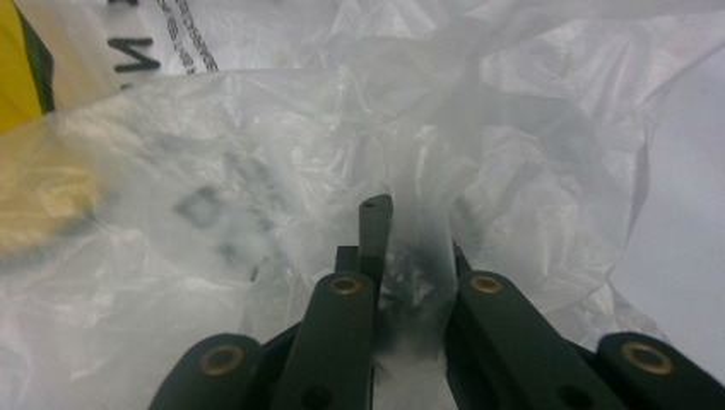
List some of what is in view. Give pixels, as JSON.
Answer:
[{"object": "film", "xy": [428, 248]}]

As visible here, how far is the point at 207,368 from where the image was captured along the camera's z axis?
5.4cm

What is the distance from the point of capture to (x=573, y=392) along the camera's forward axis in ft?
0.156

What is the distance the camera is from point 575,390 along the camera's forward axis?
48 millimetres

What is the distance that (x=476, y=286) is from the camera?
0.233 feet
